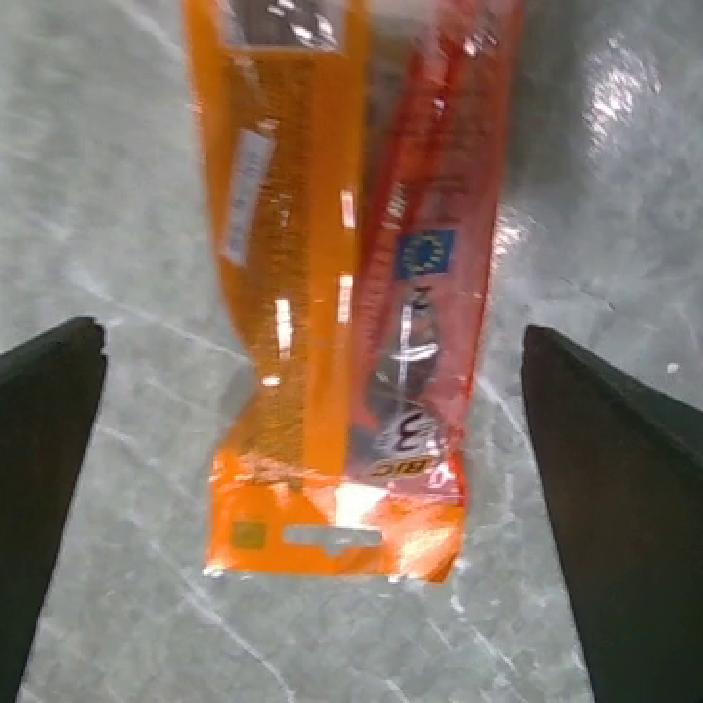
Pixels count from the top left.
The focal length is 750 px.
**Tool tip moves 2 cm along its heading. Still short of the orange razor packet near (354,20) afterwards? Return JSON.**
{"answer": true}

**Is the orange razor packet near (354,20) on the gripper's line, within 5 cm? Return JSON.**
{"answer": true}

